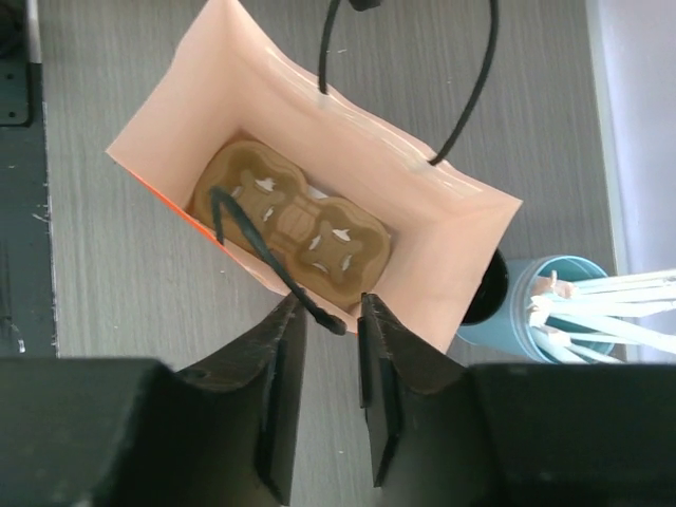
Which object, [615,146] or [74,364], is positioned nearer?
[74,364]

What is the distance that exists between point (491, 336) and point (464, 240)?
21.7cm

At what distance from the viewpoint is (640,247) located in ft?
1.90

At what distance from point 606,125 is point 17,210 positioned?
754mm

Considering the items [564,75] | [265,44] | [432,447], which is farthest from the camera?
[564,75]

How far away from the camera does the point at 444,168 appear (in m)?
0.24

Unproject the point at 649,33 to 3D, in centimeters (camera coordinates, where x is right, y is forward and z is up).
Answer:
(41.1, 54.5, 29.2)

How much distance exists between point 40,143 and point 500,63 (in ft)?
1.86

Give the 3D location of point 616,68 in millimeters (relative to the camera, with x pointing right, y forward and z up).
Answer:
(400, 592, 268)

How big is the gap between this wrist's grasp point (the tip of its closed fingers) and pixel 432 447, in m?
0.10

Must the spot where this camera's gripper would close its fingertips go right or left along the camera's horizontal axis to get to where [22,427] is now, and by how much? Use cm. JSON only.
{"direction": "left", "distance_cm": 2.1}

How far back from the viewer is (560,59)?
576 mm

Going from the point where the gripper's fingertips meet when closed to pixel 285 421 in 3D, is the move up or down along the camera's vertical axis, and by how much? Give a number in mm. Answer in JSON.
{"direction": "down", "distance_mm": 23}

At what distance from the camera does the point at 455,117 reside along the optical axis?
0.54 m

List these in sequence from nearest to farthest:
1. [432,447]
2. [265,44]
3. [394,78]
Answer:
[432,447] → [265,44] → [394,78]

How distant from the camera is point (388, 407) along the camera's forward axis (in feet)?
0.24

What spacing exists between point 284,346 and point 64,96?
1.607ft

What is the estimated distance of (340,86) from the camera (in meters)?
0.51

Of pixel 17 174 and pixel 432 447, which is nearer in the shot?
pixel 432 447

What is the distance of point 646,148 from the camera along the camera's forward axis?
55.9 centimetres

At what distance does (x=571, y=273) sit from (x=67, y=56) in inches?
22.90

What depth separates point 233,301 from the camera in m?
0.47

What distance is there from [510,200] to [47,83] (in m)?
0.49

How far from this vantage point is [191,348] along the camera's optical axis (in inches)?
17.89

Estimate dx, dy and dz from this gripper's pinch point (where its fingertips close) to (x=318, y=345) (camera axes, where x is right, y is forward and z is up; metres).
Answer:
(-0.022, 0.333, -0.090)

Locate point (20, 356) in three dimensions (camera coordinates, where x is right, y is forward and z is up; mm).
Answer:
(-328, 420, -106)
